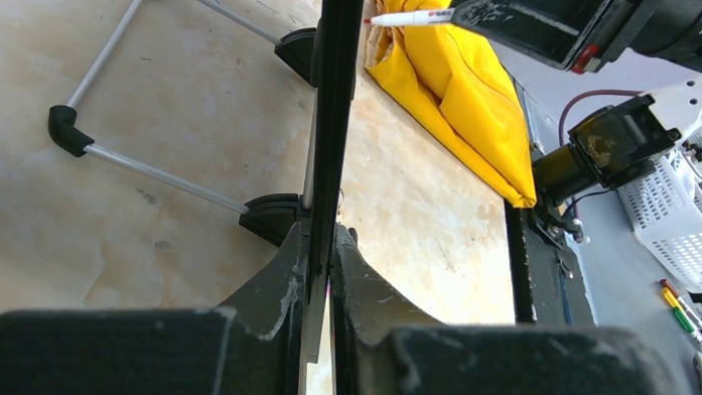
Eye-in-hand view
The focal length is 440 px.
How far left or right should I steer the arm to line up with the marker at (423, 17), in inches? 2.8in right.
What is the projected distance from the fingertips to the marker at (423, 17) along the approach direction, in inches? It's 7.6in.
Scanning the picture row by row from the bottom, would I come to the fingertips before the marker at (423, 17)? Yes.
